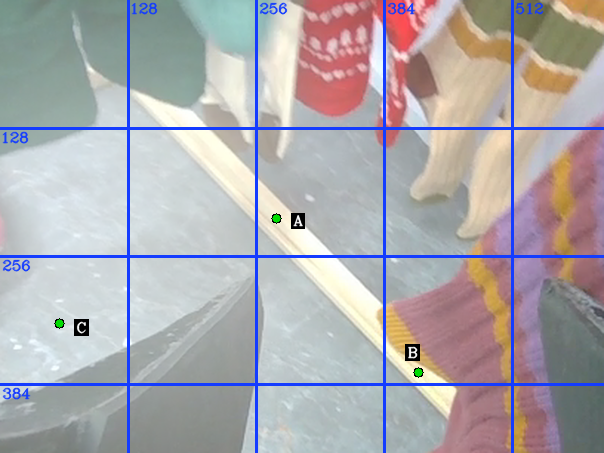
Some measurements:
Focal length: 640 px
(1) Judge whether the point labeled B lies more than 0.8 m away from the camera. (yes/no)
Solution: No
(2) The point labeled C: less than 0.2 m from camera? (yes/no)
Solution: No
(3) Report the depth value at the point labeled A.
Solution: About 0.548 m.
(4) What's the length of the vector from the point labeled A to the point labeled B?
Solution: 0.174 m or so.
